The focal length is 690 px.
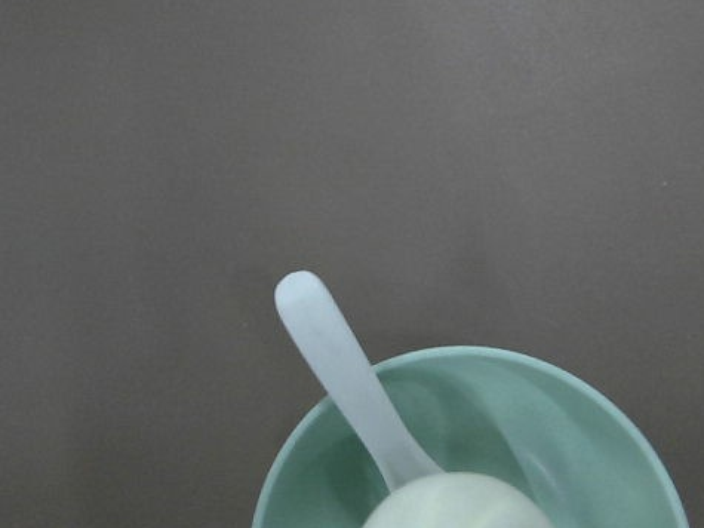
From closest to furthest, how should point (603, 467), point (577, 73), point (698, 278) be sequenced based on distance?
point (603, 467)
point (698, 278)
point (577, 73)

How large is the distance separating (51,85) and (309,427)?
21.2 cm

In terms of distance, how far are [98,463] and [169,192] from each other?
0.117 m

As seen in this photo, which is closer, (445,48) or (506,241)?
(506,241)

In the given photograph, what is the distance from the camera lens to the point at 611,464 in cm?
22.3

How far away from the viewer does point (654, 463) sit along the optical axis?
20.8 cm

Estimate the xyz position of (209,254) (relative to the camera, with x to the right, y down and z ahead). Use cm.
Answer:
(-6.0, -0.4, 29.5)

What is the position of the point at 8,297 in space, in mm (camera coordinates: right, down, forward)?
(-148, 15, 305)

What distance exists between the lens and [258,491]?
0.269 metres

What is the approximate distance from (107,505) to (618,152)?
0.824 ft

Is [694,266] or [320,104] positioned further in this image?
[320,104]

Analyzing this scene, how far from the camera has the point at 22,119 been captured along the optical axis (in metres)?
0.325

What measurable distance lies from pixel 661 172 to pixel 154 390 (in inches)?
8.85

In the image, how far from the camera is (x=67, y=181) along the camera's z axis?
314 mm

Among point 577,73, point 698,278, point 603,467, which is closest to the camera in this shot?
point 603,467

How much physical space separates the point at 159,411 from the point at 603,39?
0.242 m

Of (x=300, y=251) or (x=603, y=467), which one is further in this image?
(x=300, y=251)

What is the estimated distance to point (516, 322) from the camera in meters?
0.267

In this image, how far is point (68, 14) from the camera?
0.335 meters

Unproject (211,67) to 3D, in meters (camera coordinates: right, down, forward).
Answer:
(-0.063, -0.088, 0.316)

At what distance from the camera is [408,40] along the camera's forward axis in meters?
0.304

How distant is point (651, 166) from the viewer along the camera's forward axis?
274mm

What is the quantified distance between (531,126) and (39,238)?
21.8 cm
